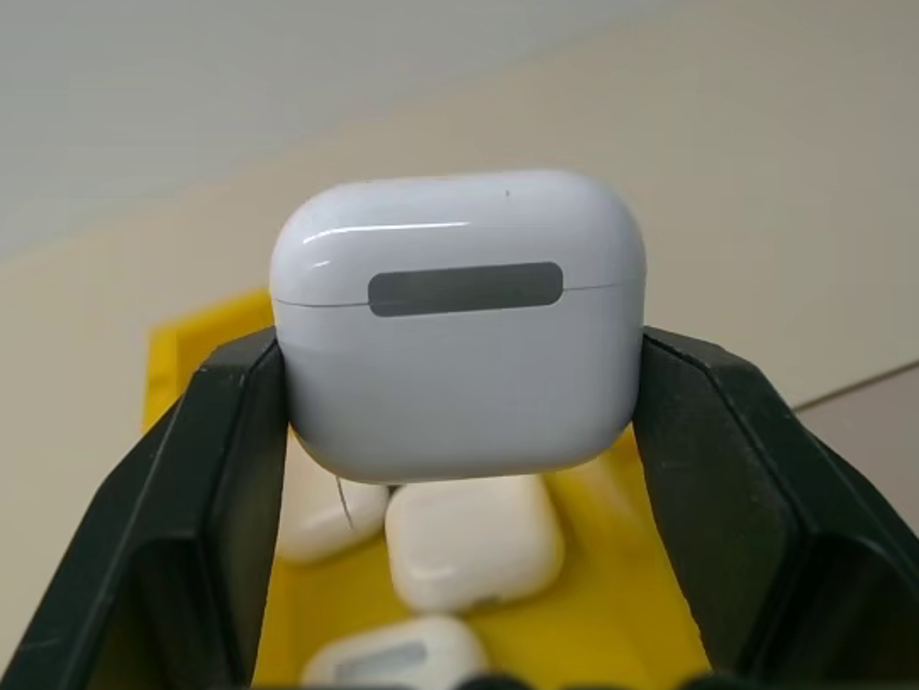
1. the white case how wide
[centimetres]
4.8 centimetres.
